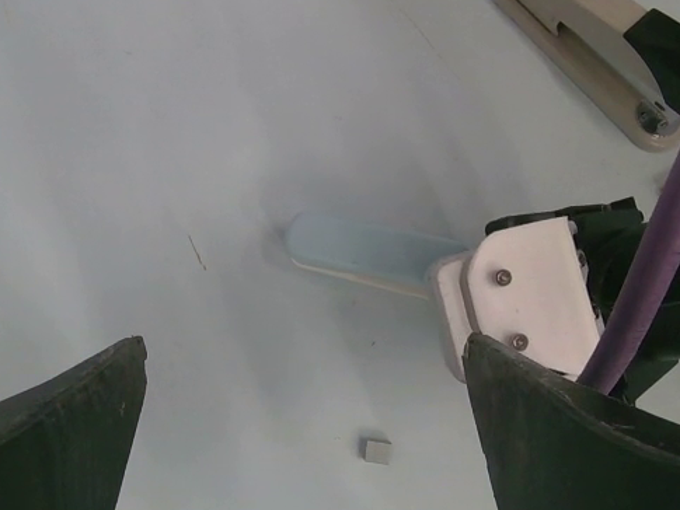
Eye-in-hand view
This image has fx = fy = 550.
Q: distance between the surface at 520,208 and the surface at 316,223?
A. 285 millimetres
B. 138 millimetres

B

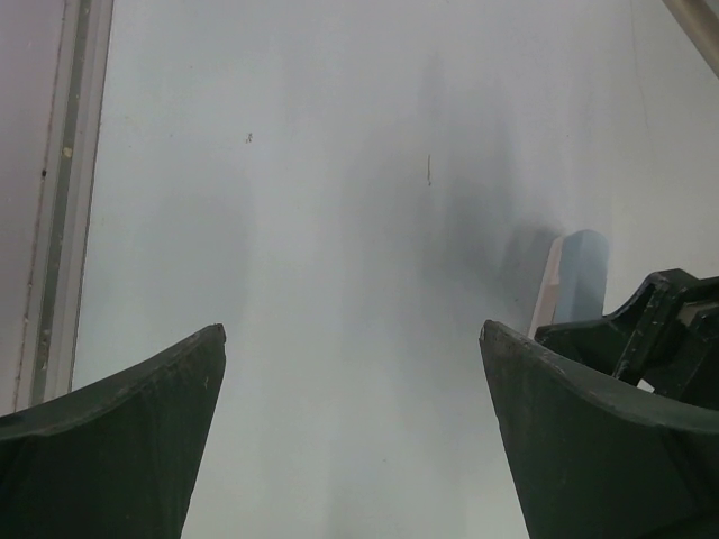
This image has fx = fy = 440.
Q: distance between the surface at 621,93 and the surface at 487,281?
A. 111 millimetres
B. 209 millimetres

B

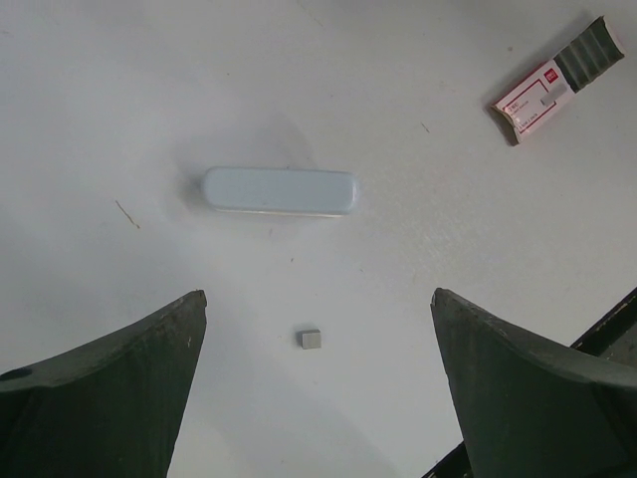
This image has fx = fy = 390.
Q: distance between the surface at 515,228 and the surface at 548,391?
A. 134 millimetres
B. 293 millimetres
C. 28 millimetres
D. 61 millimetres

B

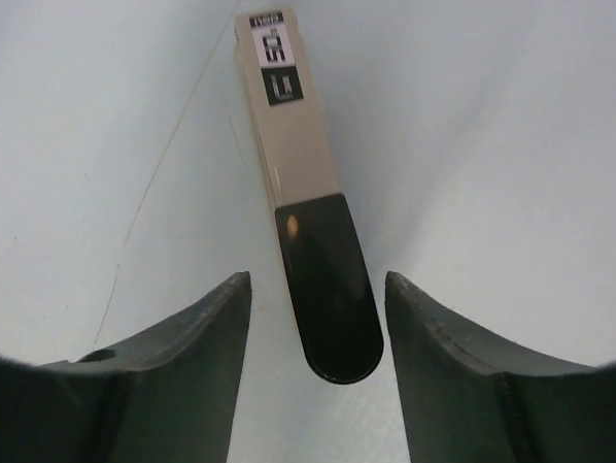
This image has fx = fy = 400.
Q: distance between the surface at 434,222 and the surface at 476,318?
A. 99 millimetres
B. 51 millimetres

B

